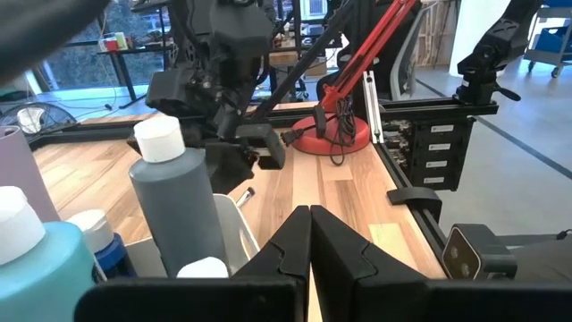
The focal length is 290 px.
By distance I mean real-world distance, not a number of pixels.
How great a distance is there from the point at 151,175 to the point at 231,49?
0.552 feet

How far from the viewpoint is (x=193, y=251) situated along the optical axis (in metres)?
0.21

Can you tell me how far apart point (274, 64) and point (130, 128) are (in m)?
1.28

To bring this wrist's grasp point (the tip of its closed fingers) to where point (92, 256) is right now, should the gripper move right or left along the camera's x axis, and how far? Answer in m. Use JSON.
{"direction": "left", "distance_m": 0.105}

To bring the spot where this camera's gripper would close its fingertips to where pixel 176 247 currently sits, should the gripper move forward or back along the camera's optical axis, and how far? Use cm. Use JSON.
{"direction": "forward", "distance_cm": 9.8}

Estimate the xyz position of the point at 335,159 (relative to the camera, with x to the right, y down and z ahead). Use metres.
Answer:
(0.079, -0.007, 0.478)

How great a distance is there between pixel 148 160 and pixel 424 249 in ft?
0.87

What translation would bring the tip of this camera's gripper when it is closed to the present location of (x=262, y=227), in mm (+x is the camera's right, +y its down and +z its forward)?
(-40, 56, 232)

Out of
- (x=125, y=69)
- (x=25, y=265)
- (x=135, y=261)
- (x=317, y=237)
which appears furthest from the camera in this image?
(x=125, y=69)

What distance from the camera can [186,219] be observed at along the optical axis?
20.1 centimetres

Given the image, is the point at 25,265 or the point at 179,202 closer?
the point at 25,265

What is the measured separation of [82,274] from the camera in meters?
0.13

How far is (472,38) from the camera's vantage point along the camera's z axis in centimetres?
398.7

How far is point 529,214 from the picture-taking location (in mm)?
1590

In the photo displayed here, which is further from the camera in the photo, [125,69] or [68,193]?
[125,69]

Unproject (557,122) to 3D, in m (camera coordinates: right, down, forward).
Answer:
(2.486, -0.376, 2.643)

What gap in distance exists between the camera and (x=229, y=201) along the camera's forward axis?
0.24m

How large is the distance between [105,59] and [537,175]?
5259 millimetres

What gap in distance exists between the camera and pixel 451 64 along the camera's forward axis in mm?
4511

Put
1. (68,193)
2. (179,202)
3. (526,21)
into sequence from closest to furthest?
1. (179,202)
2. (68,193)
3. (526,21)

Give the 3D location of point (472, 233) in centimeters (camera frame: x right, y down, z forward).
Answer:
(14.8, 5.5, 23.0)

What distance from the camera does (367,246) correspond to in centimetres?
7.2

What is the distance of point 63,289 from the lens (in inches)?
4.72

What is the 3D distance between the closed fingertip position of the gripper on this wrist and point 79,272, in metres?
0.11

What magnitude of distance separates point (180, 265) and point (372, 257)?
0.614ft

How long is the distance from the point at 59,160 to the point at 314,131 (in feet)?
1.69
